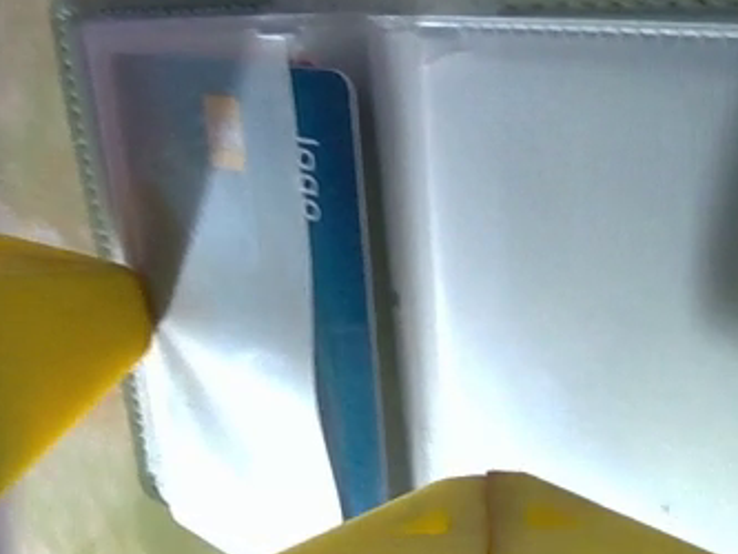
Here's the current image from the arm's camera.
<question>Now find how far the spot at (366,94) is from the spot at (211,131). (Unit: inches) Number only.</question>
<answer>1.3</answer>
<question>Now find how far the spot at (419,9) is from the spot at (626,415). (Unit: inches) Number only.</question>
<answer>2.2</answer>
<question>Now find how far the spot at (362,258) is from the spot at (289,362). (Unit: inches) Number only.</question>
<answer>1.1</answer>
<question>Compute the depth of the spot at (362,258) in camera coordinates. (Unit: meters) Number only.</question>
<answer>0.118</answer>
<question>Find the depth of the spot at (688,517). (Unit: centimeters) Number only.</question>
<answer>9.8</answer>
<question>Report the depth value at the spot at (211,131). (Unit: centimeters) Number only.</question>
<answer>13.4</answer>
